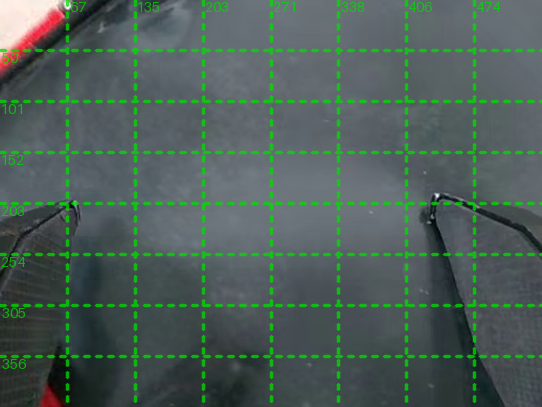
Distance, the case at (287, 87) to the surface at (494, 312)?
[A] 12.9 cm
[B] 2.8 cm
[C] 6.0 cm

[C] 6.0 cm

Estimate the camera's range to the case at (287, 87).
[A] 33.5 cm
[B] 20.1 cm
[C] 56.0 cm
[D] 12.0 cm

[D] 12.0 cm

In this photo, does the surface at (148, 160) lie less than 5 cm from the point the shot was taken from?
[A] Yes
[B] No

[B] No

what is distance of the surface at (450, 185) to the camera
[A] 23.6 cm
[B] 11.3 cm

[B] 11.3 cm

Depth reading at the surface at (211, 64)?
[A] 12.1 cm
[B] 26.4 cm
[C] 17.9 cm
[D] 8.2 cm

[A] 12.1 cm

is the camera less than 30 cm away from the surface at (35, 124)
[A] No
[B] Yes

[B] Yes

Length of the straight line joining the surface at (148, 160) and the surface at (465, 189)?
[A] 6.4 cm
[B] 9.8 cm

[A] 6.4 cm

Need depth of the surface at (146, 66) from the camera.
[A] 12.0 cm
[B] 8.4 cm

[A] 12.0 cm

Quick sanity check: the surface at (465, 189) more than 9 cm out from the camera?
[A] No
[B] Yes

[B] Yes

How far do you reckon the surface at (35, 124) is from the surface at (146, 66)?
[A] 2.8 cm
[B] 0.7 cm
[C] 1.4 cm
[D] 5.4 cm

[A] 2.8 cm

